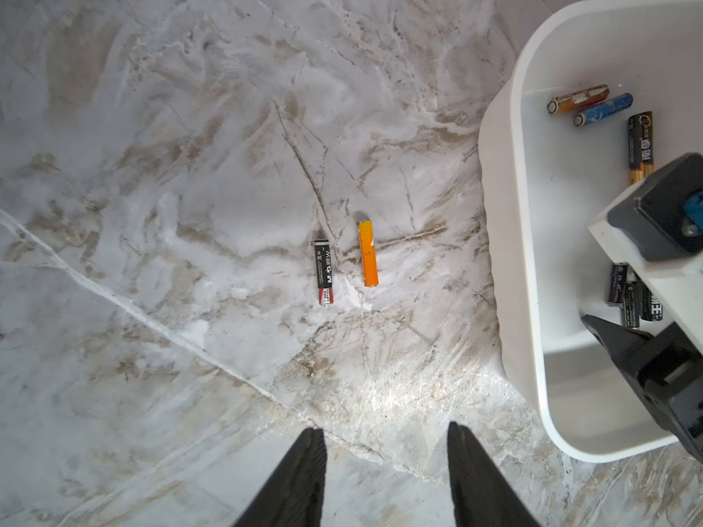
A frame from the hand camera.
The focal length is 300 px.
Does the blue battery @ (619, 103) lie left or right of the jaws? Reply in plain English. Right for the blue battery @ (619, 103).
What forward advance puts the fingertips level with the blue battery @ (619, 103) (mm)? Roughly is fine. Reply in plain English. Roughly 186 mm ahead of the tips.
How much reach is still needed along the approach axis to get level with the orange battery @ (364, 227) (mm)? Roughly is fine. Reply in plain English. Roughly 130 mm ahead of the tips.
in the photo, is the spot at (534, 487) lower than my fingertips Yes.
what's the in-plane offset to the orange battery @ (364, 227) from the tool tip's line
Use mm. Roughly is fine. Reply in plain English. Correction is 16 mm to the left and 24 mm up.
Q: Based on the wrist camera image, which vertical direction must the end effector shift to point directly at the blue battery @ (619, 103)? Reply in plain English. Up, in the image.
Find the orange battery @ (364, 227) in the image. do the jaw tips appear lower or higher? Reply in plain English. In the image, the jaw tips appear lower than the orange battery @ (364, 227).
